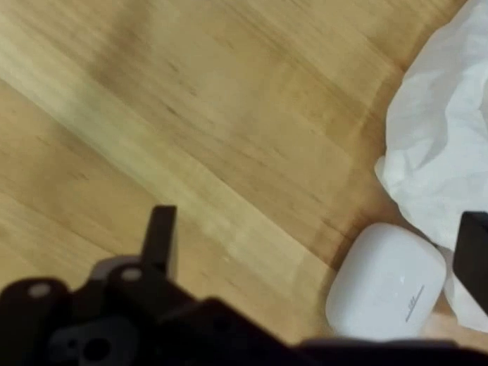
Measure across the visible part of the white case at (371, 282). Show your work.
Actual span ~ 4.8 cm
Edge pixels: (340, 266), (430, 313)
Span in pixels = sqrt((430 - 340)**2 + (313 - 266)**2) = 102 px
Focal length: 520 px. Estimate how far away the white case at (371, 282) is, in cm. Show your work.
Distance from the camera = focal length * actual span / span in pixels = 520 * 4.8 / 102 = 24.5 cm
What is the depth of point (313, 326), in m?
0.272
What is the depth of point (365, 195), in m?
0.277
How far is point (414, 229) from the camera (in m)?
0.281
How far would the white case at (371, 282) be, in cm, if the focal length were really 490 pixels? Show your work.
Distance from the camera = focal length * actual span / span in pixels = 490 * 4.8 / 102 = 23.1 cm
